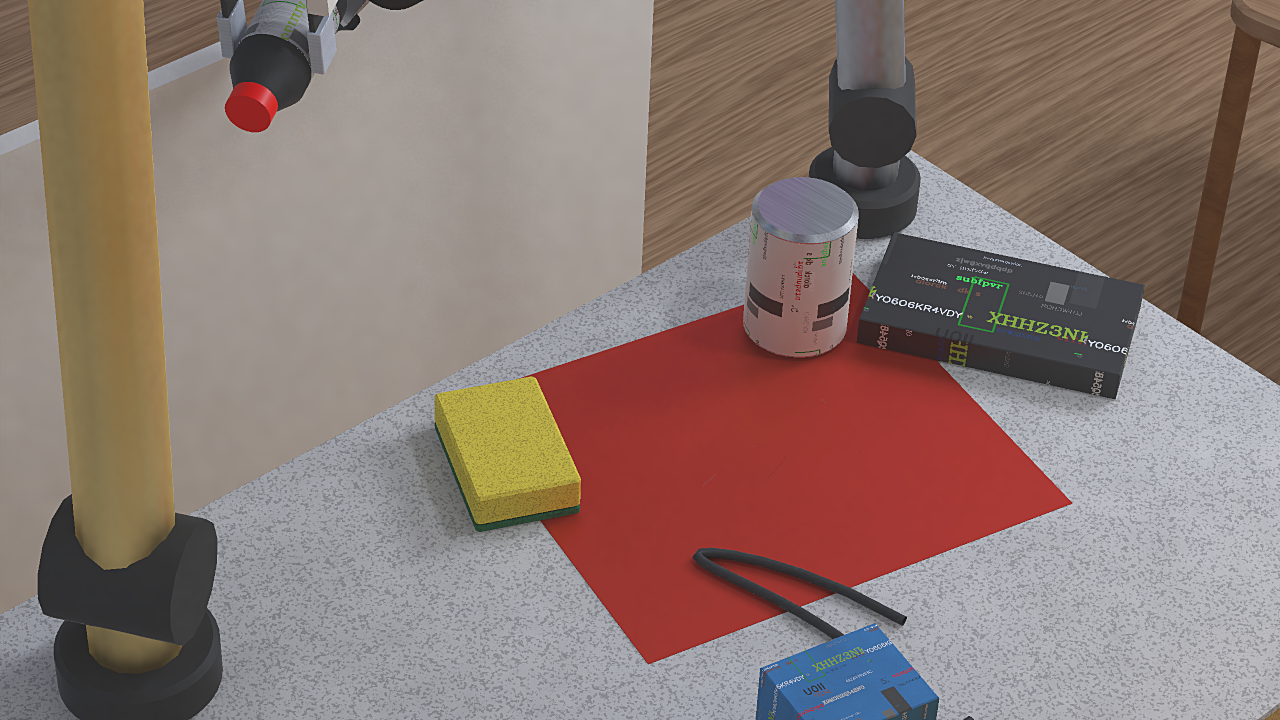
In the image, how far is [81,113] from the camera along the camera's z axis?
1.49m

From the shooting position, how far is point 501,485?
73.89 inches

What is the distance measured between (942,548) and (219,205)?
64.7cm

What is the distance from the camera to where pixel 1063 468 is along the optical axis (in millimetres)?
1956

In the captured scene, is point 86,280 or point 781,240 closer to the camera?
point 86,280

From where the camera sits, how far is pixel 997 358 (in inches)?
79.47

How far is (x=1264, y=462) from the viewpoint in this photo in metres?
1.97

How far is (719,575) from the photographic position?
185.9 cm

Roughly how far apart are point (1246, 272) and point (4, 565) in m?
1.61

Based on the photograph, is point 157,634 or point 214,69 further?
point 214,69

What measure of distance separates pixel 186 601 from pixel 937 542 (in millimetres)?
503

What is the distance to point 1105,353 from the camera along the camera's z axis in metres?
2.01

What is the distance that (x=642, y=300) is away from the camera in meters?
2.08

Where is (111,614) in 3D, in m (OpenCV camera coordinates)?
(-0.310, 0.149, 1.687)

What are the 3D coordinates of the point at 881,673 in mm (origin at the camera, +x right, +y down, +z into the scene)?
(138, 179, 1646)

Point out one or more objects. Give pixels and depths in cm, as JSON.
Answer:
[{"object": "bottle", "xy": [272, 63], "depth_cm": 177.8}, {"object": "box", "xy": [1002, 315], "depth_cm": 204.1}]

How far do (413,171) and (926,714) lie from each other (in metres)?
0.85

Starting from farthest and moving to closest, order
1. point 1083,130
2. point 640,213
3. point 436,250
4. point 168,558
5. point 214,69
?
point 1083,130
point 640,213
point 436,250
point 214,69
point 168,558
